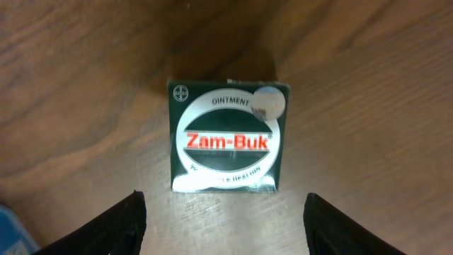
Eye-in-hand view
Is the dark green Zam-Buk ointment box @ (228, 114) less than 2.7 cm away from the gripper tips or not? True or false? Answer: False.
